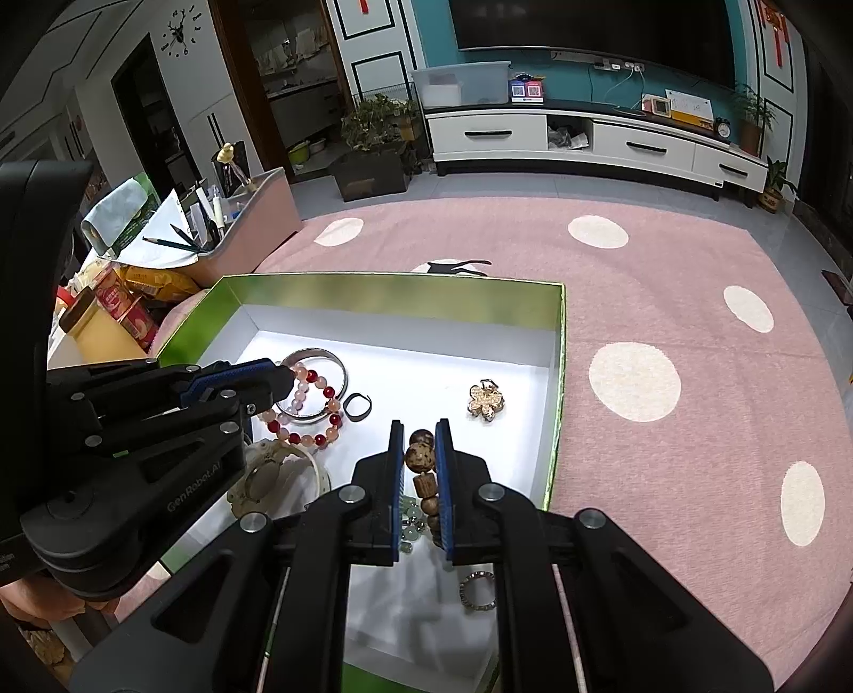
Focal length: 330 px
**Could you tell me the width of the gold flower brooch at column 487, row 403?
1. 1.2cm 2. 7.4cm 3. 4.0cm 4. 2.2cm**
4

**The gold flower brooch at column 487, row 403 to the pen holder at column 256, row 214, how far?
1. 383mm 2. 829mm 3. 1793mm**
1

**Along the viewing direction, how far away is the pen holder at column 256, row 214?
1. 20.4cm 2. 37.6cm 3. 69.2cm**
2

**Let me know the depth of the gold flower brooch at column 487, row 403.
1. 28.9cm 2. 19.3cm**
2

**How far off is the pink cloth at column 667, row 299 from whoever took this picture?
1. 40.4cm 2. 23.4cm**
2

